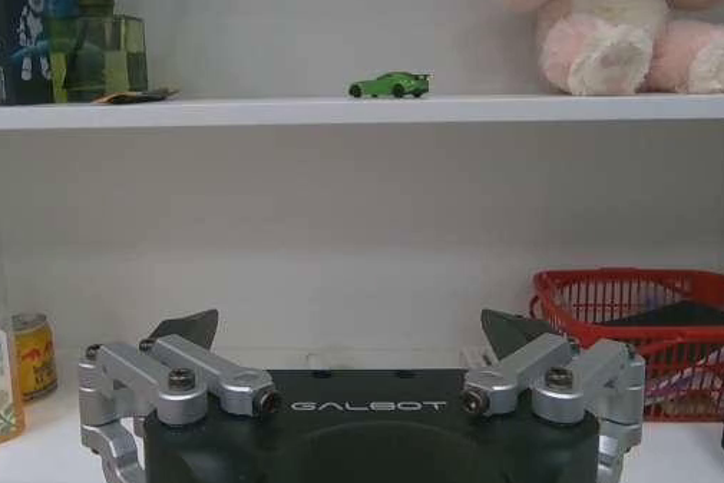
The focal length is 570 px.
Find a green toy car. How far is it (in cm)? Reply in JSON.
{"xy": [400, 83], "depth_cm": 53.0}
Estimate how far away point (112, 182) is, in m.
0.742
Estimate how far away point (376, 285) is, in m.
0.751
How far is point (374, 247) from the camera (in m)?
0.741
